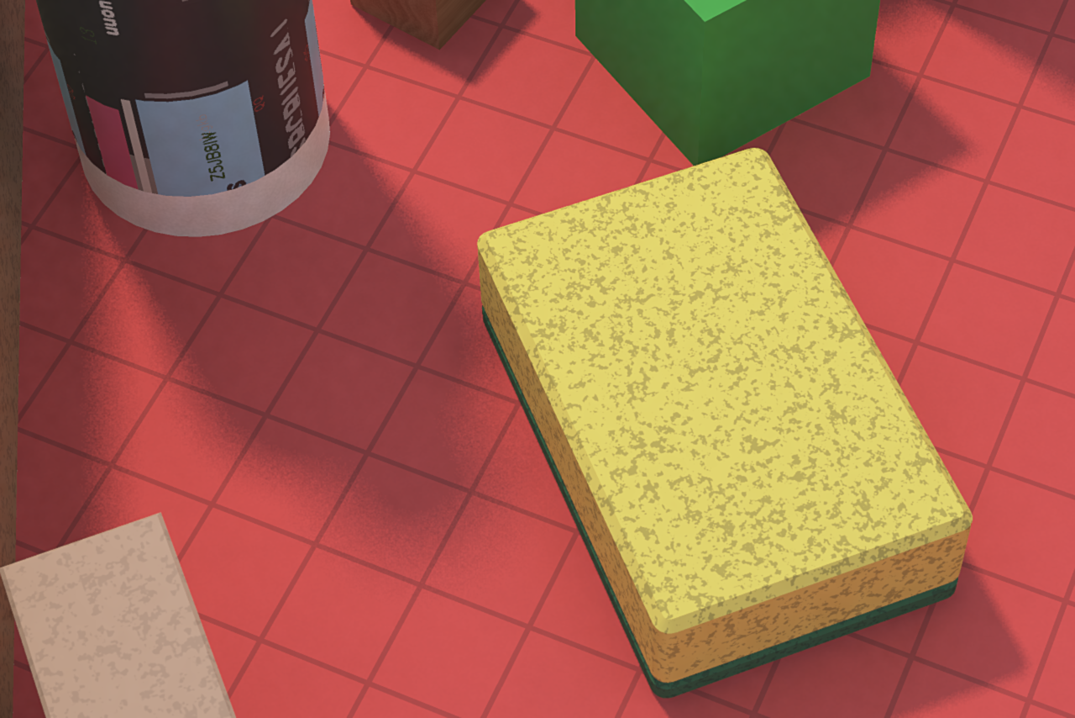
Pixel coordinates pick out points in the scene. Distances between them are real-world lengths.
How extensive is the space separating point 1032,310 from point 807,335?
68mm

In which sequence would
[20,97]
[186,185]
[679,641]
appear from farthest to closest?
[20,97] > [186,185] > [679,641]

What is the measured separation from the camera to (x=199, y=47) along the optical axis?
1.684ft

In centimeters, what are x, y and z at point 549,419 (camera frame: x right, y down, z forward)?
(0.3, 1.3, 50.8)

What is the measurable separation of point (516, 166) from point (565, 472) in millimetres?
95

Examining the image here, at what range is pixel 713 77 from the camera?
0.548 meters

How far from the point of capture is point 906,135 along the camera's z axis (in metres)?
0.577

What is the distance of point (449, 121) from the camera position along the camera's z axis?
0.582 m

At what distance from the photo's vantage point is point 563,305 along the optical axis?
0.513m

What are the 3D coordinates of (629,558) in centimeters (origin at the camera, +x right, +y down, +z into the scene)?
(1.8, 3.9, 47.9)

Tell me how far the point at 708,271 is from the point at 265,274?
0.348 ft

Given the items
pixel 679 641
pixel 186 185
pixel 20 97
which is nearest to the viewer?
pixel 679 641

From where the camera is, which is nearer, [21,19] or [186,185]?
[186,185]

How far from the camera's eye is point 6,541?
508 millimetres

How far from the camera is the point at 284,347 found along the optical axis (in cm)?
54.6

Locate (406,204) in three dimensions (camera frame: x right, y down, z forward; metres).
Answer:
(-0.031, -0.036, 0.568)

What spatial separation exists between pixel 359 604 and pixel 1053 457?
152 mm

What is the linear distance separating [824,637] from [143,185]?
18.4 centimetres

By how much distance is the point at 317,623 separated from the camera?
0.506 m

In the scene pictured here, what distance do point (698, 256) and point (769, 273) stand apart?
0.016 meters

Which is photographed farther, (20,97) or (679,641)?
(20,97)

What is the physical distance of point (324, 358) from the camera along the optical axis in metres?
0.544
